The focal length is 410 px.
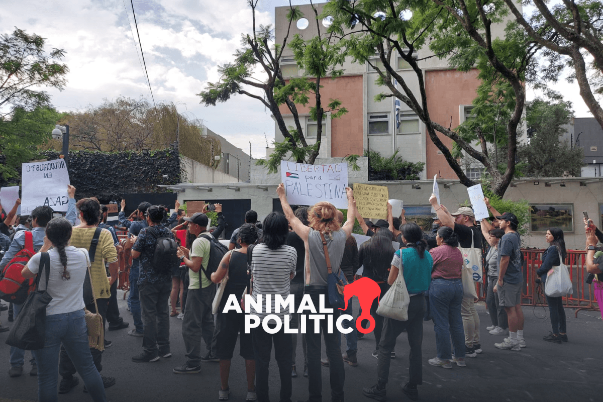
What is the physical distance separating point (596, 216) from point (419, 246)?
16903mm

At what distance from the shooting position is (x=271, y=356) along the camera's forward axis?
5.60 m

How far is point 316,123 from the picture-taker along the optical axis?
21734 mm

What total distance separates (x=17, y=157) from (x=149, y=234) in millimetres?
15008

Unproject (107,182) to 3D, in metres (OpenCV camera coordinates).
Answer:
(-9.56, -0.93, 20.03)

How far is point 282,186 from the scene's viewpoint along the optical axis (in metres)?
4.61

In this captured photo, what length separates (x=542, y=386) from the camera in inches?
177

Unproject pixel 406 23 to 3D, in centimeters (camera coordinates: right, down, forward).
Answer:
(278, -469, 1073)

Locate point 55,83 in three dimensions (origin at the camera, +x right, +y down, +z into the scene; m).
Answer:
(-9.68, -4.61, 15.95)

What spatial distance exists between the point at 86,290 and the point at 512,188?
17.7 m

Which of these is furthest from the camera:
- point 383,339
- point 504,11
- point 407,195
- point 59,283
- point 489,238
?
point 407,195

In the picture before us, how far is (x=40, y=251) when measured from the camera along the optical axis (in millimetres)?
3461

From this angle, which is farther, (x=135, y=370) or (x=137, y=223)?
(x=137, y=223)

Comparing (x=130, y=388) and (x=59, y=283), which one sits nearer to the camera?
(x=59, y=283)

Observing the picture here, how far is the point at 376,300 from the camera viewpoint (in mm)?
5320

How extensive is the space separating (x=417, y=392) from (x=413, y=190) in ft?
47.1

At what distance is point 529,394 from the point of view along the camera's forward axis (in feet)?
14.1

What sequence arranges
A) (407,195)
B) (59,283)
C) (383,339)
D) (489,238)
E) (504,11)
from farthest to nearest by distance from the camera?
(407,195)
(504,11)
(489,238)
(383,339)
(59,283)

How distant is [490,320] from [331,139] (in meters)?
15.6

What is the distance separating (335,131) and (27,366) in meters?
18.7

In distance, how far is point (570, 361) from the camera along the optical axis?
5281 mm

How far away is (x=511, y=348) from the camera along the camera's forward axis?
18.6 feet

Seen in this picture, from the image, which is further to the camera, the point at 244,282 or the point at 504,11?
the point at 504,11
